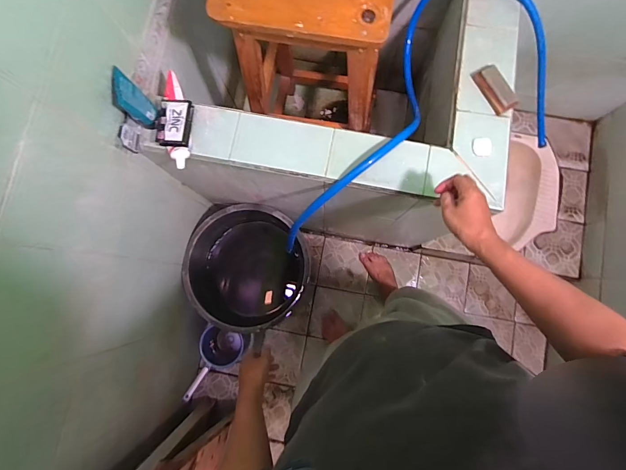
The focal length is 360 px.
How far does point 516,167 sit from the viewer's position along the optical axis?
141.2 centimetres

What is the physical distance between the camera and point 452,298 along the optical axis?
146.2cm

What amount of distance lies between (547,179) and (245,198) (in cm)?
111.6

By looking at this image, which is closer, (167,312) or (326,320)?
(167,312)

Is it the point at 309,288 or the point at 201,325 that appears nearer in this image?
the point at 201,325

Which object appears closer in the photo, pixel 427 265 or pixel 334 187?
pixel 334 187

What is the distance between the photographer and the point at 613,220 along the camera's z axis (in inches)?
45.79

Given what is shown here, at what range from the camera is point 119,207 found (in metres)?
0.73

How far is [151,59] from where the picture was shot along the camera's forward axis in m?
0.75

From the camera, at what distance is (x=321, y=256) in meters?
1.49

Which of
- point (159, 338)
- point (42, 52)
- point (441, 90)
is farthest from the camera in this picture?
point (159, 338)

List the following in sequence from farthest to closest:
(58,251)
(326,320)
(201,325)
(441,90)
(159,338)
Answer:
(326,320)
(201,325)
(159,338)
(441,90)
(58,251)

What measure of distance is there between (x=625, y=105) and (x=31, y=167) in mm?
1653

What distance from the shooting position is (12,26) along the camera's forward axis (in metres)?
0.44

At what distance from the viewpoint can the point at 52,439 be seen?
694mm

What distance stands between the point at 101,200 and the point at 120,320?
1.017ft

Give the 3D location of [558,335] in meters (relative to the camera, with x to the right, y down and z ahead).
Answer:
(0.316, 0.129, 0.454)

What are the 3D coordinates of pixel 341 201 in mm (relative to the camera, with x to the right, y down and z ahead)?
(119, -137, 1450)

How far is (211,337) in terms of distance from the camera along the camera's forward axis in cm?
125.4

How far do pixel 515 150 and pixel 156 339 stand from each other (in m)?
1.46

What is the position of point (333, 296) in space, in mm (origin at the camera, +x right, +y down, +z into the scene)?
(88, 257, 1489)

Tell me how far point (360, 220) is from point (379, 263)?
0.635 feet

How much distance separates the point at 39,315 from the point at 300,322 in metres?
0.99
